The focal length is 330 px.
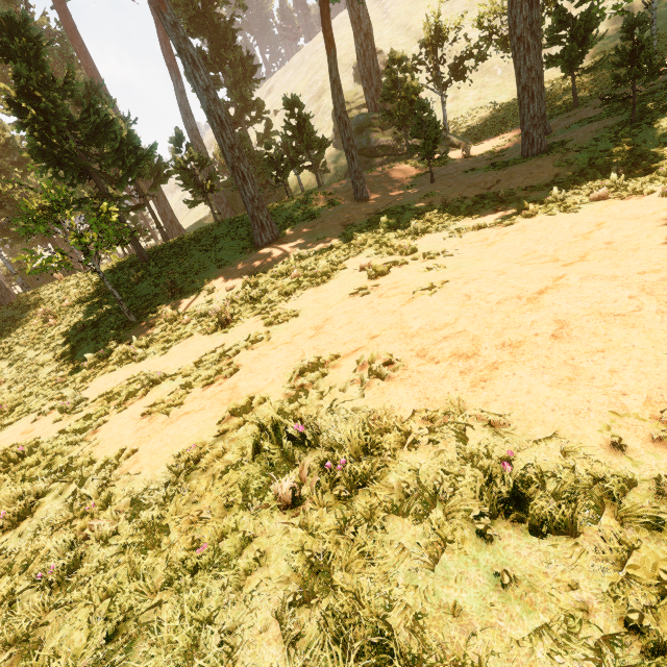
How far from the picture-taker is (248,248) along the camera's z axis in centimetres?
1547

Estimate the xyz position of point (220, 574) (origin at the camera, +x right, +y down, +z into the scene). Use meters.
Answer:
(-0.87, 1.86, 2.57)

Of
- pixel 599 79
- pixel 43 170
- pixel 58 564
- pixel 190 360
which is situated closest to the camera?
pixel 58 564

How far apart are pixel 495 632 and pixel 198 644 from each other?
186 centimetres

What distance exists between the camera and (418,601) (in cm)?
198

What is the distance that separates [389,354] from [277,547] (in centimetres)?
274

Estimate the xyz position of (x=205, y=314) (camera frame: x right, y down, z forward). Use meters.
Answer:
(-4.35, -0.66, 11.36)

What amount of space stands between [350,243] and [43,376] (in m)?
12.4

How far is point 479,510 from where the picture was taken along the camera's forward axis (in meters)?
2.23

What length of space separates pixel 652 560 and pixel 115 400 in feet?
27.8

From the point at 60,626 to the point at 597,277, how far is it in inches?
288

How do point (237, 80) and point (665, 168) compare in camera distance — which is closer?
point (665, 168)

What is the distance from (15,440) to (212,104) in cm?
1321

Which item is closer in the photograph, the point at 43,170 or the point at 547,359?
the point at 547,359

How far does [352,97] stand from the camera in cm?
3631

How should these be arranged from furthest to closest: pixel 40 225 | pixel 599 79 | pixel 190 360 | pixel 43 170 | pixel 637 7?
pixel 637 7, pixel 599 79, pixel 43 170, pixel 40 225, pixel 190 360

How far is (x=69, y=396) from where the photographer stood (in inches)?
321

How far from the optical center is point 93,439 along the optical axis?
19.5 ft

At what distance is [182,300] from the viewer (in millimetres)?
13648

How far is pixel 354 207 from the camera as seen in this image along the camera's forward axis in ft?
53.6

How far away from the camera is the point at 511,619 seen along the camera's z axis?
1.78 m

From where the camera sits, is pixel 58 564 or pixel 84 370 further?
pixel 84 370

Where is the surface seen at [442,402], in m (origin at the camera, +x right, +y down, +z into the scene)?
(1.14, 0.72, 3.48)
